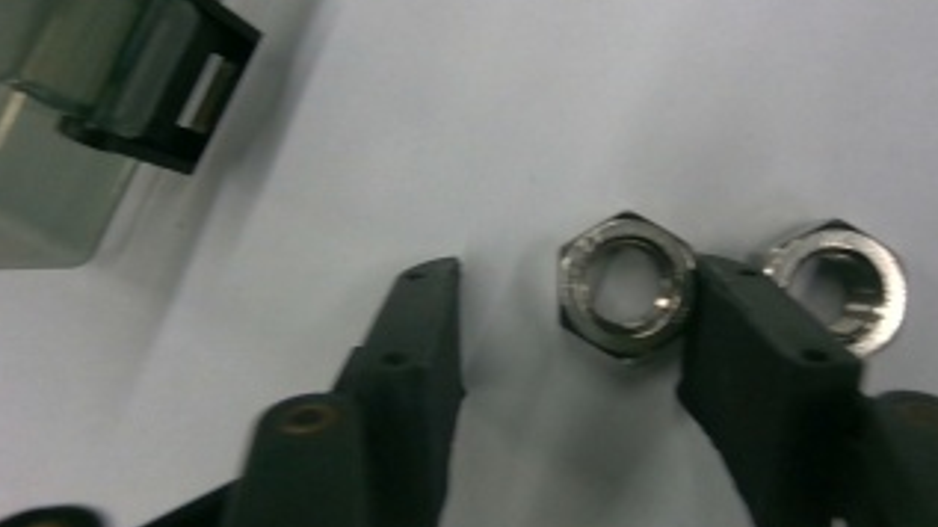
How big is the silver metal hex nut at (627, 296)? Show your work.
Real size ≈ 2.1 cm
Opposite edges: (627, 214), (627, 359)
Apparent size = 359 - 214 = 145 px
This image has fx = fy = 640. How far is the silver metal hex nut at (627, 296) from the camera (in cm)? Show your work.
Depth = focal length × real size / apparent size = 640 × 2.1 / 145 = 9.3 cm
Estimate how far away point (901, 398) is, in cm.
6.6
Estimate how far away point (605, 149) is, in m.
0.11
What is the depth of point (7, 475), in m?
0.12
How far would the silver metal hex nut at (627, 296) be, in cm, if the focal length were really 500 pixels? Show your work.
Depth = focal length × real size / apparent size = 500 × 2.1 / 145 = 7.2 cm
